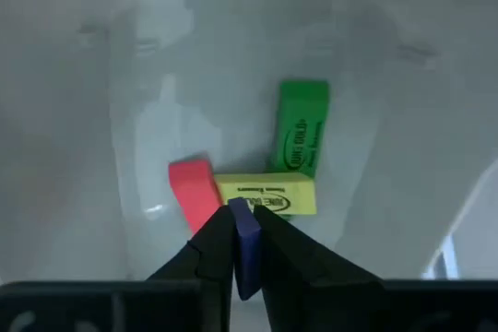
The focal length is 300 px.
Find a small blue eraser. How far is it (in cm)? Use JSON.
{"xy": [243, 242], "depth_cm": 8.4}
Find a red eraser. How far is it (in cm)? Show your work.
Pixel: (194, 192)
Edges: (177, 199), (216, 187)
Span in the image = sqrt((216 - 177)^2 + (199 - 187)^2) = 41 px
Physical span: about 2.2 cm
Distance = focal length * physical span / span in the image = 300 * 2.2 / 41 = 16.1 cm
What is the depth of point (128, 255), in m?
0.19
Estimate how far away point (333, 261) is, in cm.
6.5
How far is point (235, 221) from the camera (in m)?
0.09
